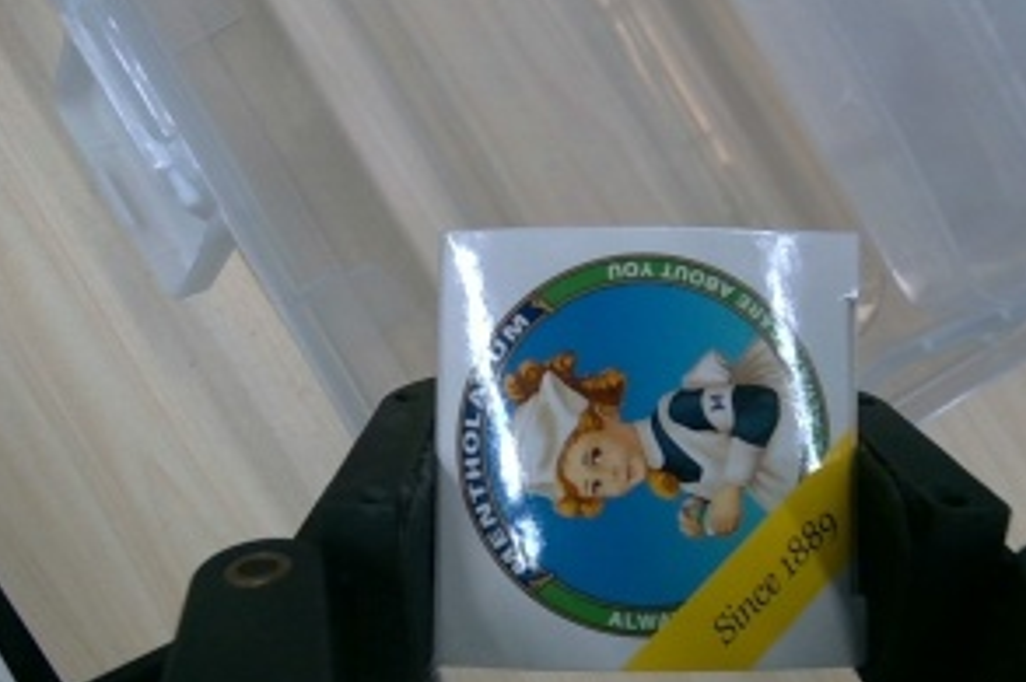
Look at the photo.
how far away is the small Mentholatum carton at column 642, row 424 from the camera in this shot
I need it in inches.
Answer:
About 3.3 in
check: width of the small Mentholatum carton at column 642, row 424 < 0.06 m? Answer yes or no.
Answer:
Yes
